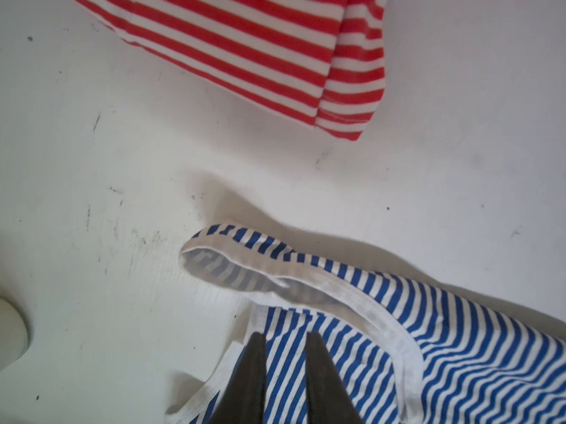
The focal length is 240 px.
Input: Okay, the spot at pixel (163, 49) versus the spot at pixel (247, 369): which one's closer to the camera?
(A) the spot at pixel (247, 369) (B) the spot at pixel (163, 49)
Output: A
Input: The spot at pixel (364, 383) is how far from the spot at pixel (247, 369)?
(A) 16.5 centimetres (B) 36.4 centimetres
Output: A
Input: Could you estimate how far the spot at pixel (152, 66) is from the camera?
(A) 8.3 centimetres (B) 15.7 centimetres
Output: B
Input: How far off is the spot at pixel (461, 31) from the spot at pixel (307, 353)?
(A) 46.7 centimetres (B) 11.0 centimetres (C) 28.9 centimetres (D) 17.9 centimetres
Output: D
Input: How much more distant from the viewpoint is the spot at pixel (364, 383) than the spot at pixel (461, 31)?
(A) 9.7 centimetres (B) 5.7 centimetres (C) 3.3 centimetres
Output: B
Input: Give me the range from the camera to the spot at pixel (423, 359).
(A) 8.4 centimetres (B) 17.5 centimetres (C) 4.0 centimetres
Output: B
